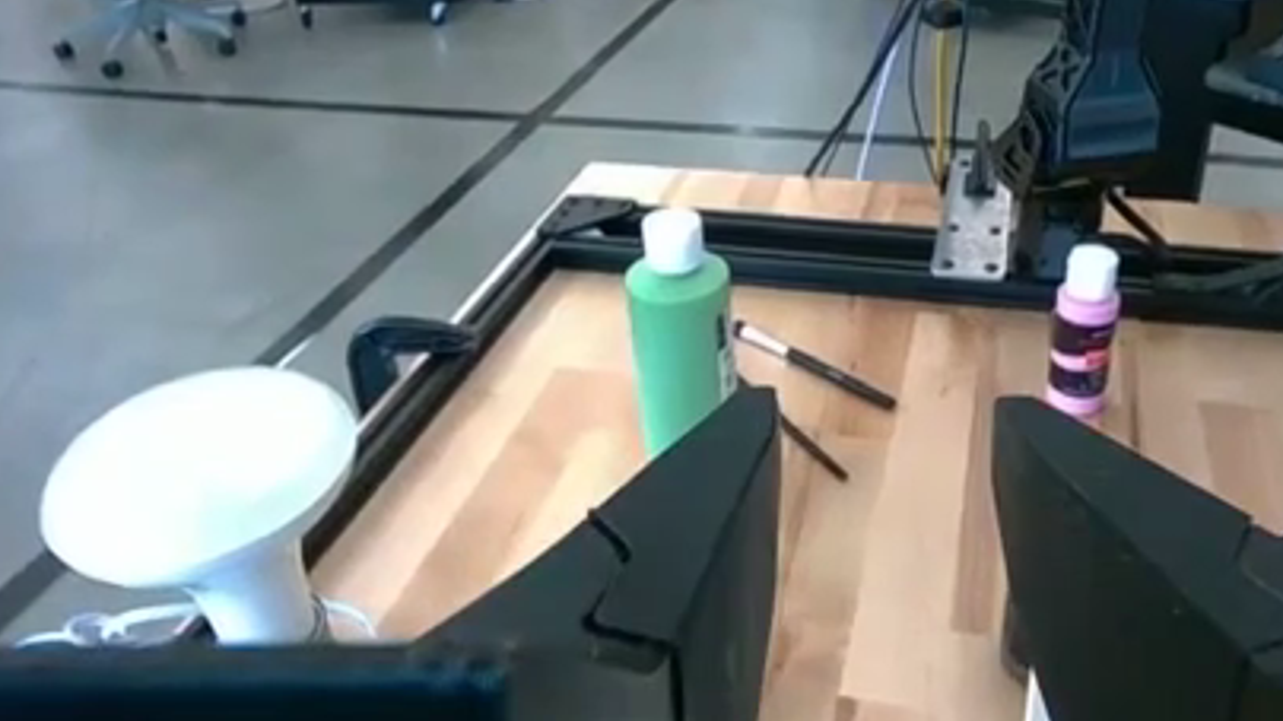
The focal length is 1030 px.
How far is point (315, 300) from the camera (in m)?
2.260
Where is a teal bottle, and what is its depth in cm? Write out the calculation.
Position in the image: (674, 281)
Endpoints: (633, 335), (728, 328)
Size in pixels = sqrt((728 - 633)**2 + (335 - 328)**2) = 95 px
Physical size ~ 4.5 cm
Depth = focal length * physical size / size in pixels = 1030 * 4.5 / 95 = 48.8 cm
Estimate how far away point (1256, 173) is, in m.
2.471
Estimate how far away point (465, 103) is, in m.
3.206
